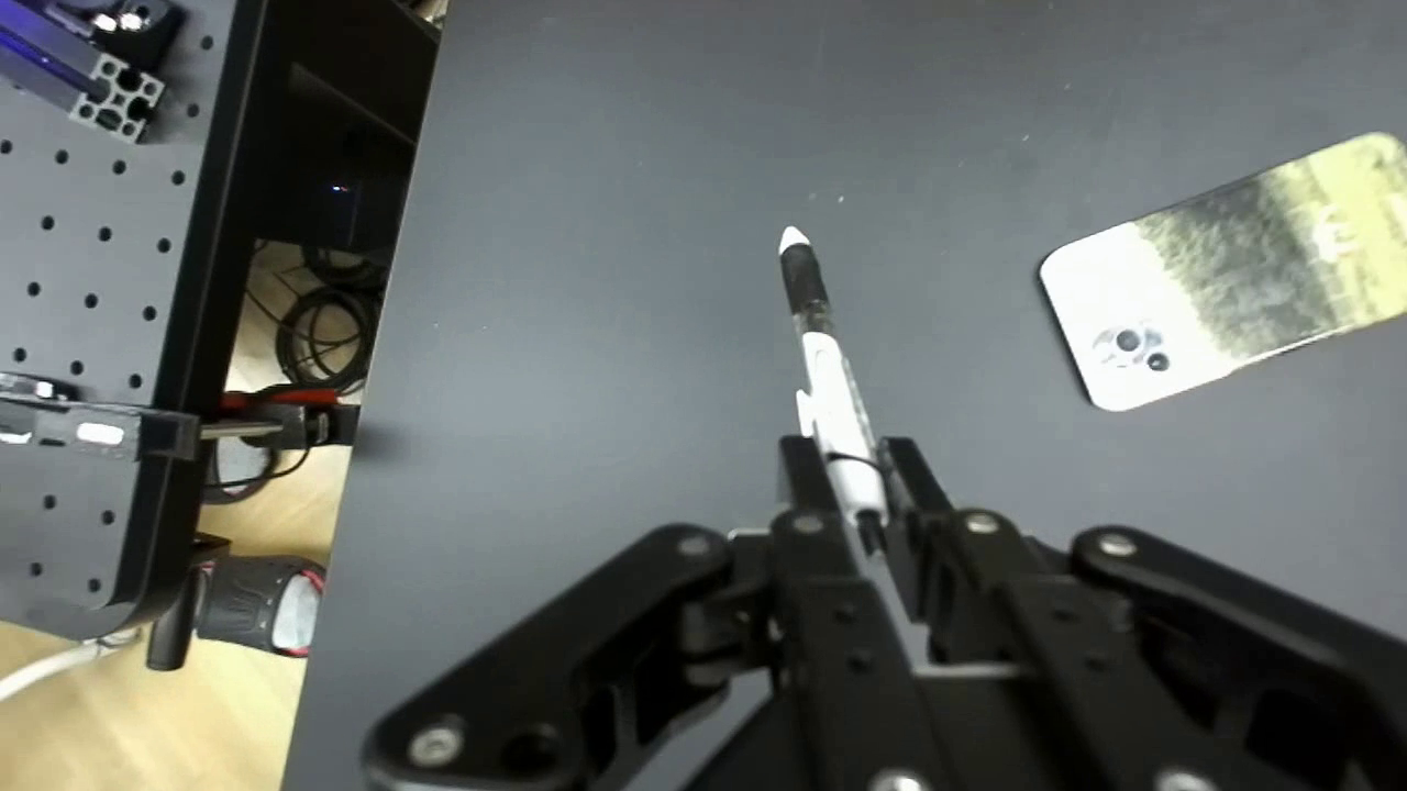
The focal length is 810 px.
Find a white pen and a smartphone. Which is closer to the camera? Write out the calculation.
White pen: at (834, 386), depth ≈ 17.7 cm
Smartphone: at (1165, 279), depth ≈ 34.4 cm
Comparison: 17.7 < 34.4
Closer: white pen
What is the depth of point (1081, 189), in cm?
35.5
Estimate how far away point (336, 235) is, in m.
0.72
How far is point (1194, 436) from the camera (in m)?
0.34
